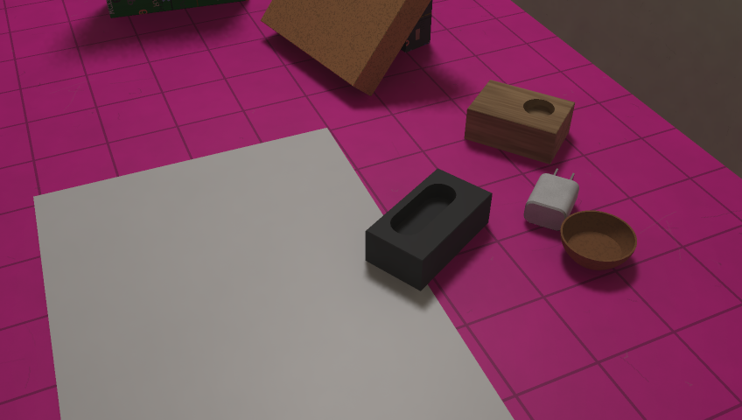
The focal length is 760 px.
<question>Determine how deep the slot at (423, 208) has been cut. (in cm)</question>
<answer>1.3</answer>
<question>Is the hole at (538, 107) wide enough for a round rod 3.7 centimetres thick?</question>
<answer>no</answer>
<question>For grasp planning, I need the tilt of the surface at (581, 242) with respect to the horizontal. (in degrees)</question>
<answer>0</answer>
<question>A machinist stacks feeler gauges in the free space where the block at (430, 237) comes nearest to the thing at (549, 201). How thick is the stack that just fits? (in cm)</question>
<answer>2.6</answer>
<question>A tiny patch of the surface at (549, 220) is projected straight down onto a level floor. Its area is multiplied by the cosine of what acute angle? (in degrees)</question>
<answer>90</answer>
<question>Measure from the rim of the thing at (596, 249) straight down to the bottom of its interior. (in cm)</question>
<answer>1.4</answer>
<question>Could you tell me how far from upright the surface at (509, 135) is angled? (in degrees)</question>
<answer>0</answer>
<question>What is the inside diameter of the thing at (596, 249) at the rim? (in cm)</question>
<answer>4.9</answer>
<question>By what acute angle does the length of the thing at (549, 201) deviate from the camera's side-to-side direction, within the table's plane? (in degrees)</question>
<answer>64</answer>
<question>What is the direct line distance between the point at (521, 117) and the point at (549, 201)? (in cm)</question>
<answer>9.4</answer>
